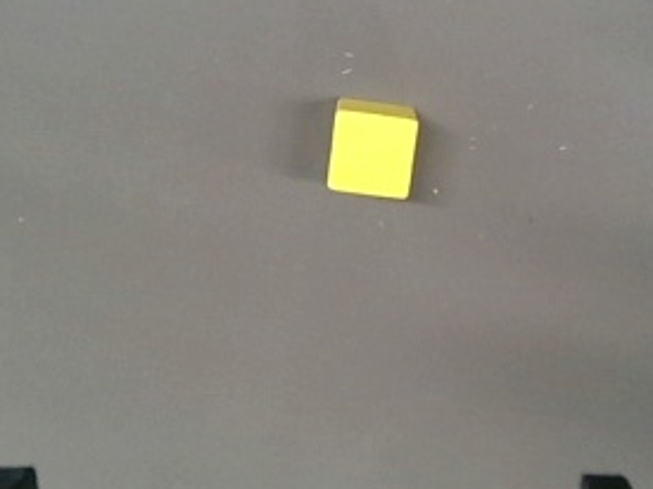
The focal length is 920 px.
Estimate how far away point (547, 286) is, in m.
0.62
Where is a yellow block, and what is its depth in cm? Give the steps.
Pixel: (376, 134)
Edges: (367, 193), (378, 103)
Size in pixels = √((378 - 367)² + (193 - 103)²) = 91 px
Actual size ≈ 5.4 cm
Depth = focal length · actual size / size in pixels = 920 · 5.4 / 91 = 54.6 cm
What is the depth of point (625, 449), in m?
0.64
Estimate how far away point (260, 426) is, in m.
0.64
